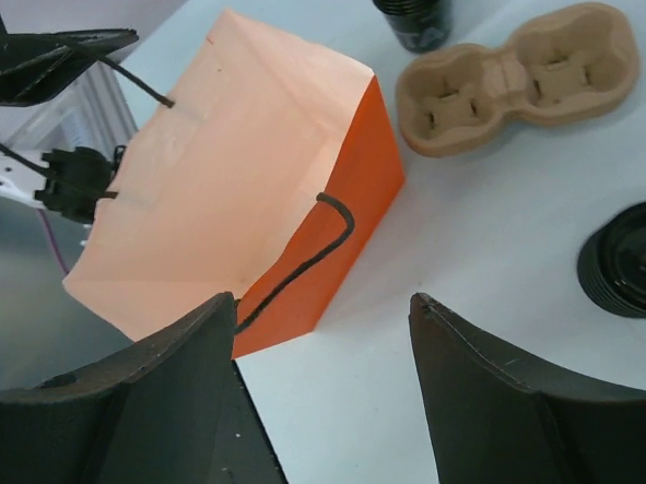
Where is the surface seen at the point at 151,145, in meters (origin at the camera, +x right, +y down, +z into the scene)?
(-0.143, -0.080, 0.357)

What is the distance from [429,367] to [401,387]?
1.172ft

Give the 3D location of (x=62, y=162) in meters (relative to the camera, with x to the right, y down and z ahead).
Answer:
(-0.307, -0.094, 0.503)

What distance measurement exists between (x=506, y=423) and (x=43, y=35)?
0.273 metres

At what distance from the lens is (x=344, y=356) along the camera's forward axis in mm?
484

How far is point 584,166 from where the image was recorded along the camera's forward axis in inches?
16.74

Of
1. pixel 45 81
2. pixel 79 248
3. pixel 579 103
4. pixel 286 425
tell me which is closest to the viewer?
pixel 45 81

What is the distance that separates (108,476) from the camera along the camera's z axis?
0.066 m

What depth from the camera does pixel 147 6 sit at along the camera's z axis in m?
0.708

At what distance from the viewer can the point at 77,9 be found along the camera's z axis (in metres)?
0.669

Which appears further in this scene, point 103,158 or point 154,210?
point 103,158

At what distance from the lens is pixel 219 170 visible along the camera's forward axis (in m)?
0.419

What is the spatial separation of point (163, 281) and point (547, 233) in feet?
1.272

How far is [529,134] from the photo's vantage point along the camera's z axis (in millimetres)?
451

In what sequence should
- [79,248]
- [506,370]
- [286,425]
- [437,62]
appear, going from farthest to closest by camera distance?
[79,248] > [286,425] > [437,62] > [506,370]

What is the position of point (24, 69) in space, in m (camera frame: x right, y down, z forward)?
(-0.160, -0.093, 0.230)

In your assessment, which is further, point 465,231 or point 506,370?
point 465,231

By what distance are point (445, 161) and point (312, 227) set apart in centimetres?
23.0

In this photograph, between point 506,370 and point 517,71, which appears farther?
point 517,71

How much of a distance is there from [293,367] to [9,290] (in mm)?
558

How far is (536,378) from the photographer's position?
7.5cm

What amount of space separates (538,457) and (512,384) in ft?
0.045

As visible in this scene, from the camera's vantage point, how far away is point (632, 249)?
0.340 metres
